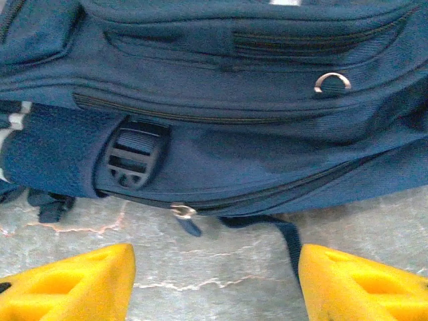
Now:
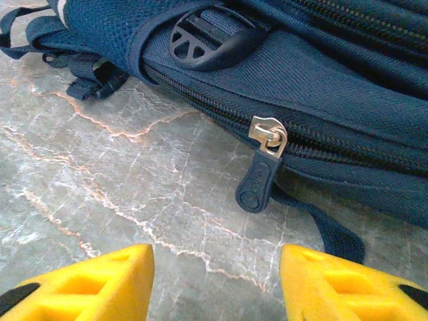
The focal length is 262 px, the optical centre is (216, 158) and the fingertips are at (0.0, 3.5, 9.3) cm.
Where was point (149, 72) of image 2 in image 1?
[106, 193]
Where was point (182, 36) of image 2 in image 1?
[118, 171]
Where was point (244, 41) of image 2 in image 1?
[159, 153]
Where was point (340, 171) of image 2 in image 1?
[263, 204]
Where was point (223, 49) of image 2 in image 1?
[150, 169]
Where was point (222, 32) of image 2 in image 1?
[142, 153]
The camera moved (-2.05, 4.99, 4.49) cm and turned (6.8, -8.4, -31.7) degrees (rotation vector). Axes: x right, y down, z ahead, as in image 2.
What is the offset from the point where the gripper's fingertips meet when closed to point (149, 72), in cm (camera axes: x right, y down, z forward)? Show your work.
Same point in image 1: (106, 193)
Lens distortion: small
Without the rotation = (106, 193) rotated by (-6.8, 8.4, 31.7) degrees = (136, 170)
Disparity in y = 170 - 72 = 98 px
Pixels from centre = 170 - 158 = 12 px
Depth = (focal length * move down - pixels from centre * move ahead) / disparity = (262 * 4.99 - 12 * 4.49) / 98 = (1307.38 - 53.88) / 98 = 1253.5 / 98 = 12.8 cm
Right of the camera = (x - centre x) * depth / focal length = (149 - 216) * 12.8 / 262 = -3.3 cm
Down from the camera = (y - centre y) * depth / focal length = (72 - 158) * 12.8 / 262 = -4.2 cm
From the fingertips = (right, down, depth) - fingertips = (-3.3, -4.2, 12.8) - (0.0, 3.5, 9.3) = (-3.3, -7.7, 3.5) cm
Between the fingers? no
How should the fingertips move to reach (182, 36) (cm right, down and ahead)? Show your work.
Same point in image 1: (118, 171)
Lens distortion: small
Without the rotation = (118, 171) rotated by (-6.8, 8.4, 31.7) degrees = (157, 158)
Disparity in y = 158 - 36 = 122 px
Pixels from centre = 158 - 158 = 0 px
Depth = (focal length * move down - pixels from centre * move ahead) / disparity = (262 * 4.99 - 0 * 4.49) / 122 = (1307.38 - 0) / 122 = 1307.38 / 122 = 10.7 cm
Right of the camera = (x - centre x) * depth / focal length = (182 - 216) * 10.7 / 262 = -1.4 cm
Down from the camera = (y - centre y) * depth / focal length = (36 - 158) * 10.7 / 262 = -5.0 cm
From the fingertips = (right, down, depth) - fingertips = (-1.4, -5.0, 10.7) - (0.0, 3.5, 9.3) = (-1.4, -8.5, 1.4) cm
Between the fingers? no
